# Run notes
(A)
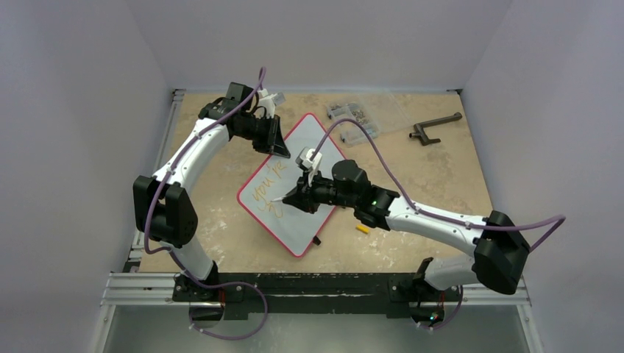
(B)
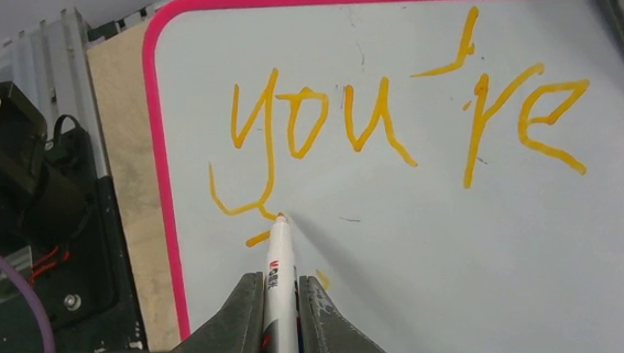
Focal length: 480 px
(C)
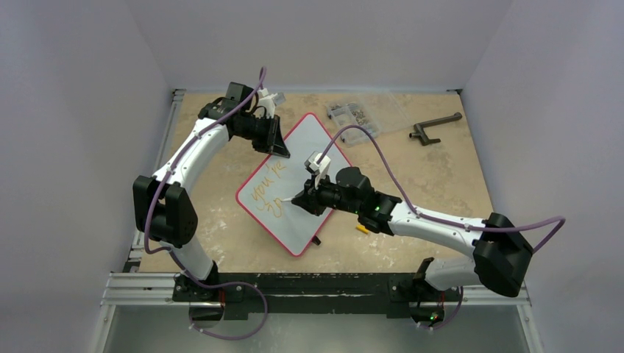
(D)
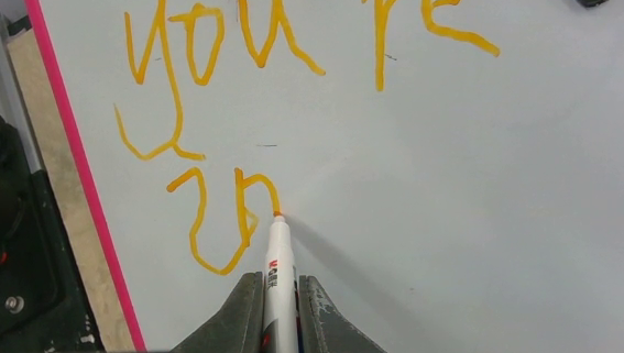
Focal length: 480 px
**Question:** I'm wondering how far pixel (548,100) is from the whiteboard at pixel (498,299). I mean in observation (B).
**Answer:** 7.5 centimetres

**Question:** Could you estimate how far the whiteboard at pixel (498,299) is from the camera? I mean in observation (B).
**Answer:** 18.1 centimetres

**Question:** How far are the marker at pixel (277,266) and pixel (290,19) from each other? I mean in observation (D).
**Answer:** 8.0 centimetres

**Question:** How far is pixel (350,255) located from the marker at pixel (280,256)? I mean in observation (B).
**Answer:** 5.4 centimetres

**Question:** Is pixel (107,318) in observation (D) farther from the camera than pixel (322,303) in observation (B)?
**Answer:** yes

